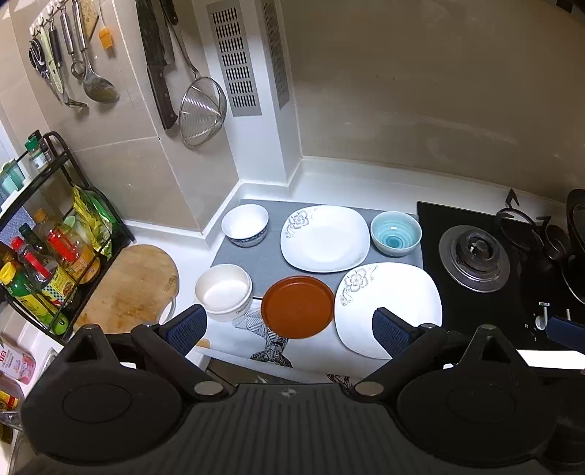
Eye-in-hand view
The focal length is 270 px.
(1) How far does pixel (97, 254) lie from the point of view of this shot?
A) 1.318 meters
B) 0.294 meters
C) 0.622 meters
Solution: C
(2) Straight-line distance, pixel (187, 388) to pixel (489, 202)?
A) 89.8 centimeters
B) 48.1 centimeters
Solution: A
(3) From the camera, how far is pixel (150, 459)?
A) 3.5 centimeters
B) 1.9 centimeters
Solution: A
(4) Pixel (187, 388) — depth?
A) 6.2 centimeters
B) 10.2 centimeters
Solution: A
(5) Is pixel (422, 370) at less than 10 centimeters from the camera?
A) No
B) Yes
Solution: B
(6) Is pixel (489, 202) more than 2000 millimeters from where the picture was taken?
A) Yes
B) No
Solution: B
